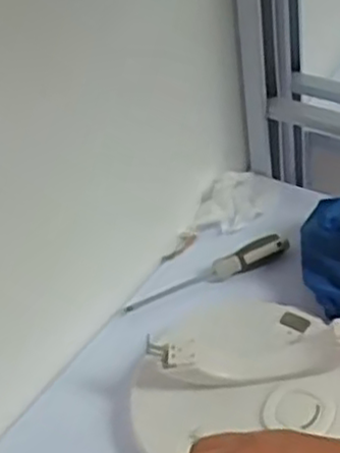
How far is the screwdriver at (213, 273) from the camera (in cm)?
80.1
